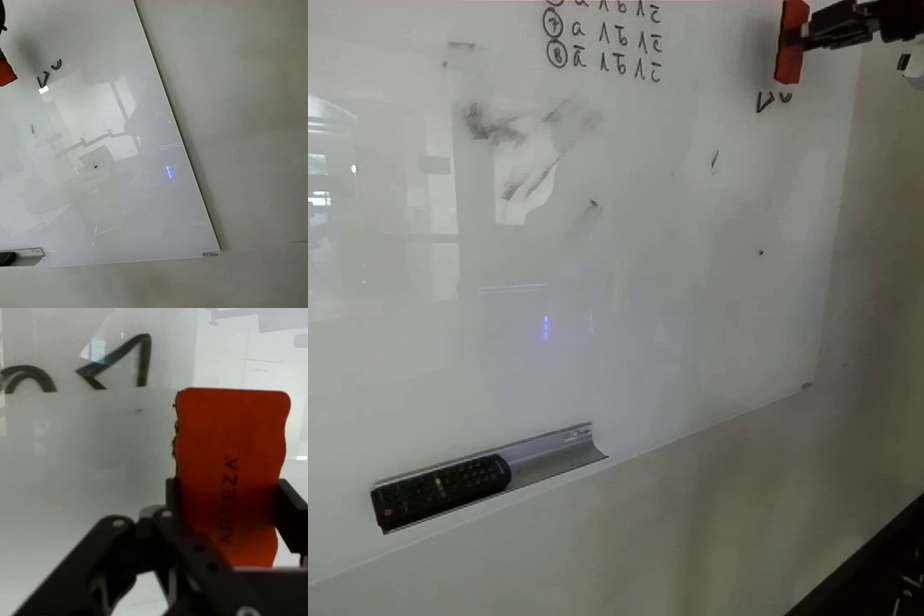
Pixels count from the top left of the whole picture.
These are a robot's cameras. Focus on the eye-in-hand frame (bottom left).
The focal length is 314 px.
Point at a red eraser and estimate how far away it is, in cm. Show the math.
Pixel: (231, 432)
Opposite edges: (175, 475), (278, 479)
Apparent size = √((278 - 175)² + (479 - 475)²) = 103 px
True size ≈ 5.0 cm
Distance = focal length × true size / apparent size = 314 × 5.0 / 103 = 15.2 cm
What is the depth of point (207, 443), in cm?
14.9
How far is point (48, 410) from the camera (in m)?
0.207
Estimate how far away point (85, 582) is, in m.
0.088
